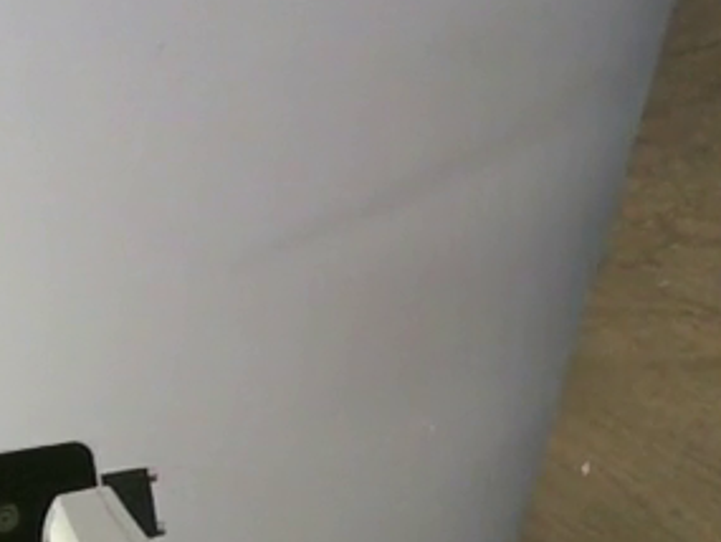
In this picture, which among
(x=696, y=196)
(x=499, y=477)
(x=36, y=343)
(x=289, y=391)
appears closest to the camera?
(x=696, y=196)

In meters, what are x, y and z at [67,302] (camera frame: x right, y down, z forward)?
(-0.189, 0.020, 0.625)

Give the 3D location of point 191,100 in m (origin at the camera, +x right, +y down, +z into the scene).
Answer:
(-0.107, -0.107, 0.626)

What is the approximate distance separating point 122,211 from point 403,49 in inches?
8.28

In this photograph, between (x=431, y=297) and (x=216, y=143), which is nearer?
(x=216, y=143)

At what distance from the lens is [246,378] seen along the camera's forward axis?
2.189 feet

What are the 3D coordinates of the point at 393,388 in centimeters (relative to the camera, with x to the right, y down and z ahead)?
(2.3, 8.4, 69.9)

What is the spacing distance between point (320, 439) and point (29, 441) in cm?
19.8

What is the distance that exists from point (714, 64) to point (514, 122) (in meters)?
0.143

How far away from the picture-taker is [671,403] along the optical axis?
0.550 metres

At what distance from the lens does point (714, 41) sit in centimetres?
59.2

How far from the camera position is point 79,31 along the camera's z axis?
0.600m

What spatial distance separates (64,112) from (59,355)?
15.4 cm

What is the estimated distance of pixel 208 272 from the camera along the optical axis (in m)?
0.647

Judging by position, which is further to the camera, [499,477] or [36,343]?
[499,477]

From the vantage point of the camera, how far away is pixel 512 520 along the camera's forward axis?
29.29 inches

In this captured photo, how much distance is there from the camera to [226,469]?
67.5 cm

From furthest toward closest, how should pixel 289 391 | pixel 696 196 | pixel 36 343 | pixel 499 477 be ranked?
pixel 499 477, pixel 289 391, pixel 36 343, pixel 696 196

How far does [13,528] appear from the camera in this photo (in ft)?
0.954

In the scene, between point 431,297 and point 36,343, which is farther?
point 431,297

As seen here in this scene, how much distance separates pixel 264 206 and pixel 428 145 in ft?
0.389

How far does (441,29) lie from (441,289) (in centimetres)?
17.4

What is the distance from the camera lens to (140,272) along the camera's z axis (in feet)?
2.084
